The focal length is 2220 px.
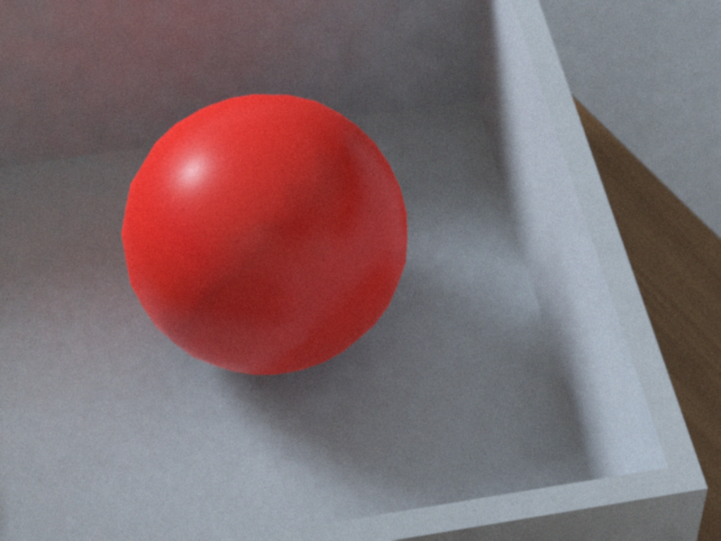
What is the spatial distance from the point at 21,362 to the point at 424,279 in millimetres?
115

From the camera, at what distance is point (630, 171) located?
2.159 ft

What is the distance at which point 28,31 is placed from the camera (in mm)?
616

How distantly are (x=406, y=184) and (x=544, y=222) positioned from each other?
6.6 cm

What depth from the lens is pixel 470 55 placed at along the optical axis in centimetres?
65.7

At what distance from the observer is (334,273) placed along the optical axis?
0.561 metres

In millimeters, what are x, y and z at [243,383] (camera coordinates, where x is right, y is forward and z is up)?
(-32, 606, -31)

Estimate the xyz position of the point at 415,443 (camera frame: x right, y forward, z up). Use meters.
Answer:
(0.015, 0.593, -0.046)

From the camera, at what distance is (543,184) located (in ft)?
1.939

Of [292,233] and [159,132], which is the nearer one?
[292,233]

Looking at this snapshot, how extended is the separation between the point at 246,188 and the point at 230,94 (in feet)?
0.334

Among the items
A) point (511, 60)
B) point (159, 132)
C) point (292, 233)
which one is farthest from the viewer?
point (159, 132)

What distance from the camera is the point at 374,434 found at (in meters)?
0.595

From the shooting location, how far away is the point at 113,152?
66.0cm

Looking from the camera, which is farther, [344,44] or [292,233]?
[344,44]

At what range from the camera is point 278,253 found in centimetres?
55.4

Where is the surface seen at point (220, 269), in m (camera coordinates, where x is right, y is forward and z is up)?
(-0.035, 0.556, 0.000)

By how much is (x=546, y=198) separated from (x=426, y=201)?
6.4cm

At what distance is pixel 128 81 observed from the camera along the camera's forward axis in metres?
0.639

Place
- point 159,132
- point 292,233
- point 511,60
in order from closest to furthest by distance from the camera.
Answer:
point 292,233, point 511,60, point 159,132

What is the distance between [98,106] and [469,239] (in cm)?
11.4

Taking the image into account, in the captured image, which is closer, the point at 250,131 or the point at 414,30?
the point at 250,131

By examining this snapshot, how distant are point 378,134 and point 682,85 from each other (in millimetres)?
1129
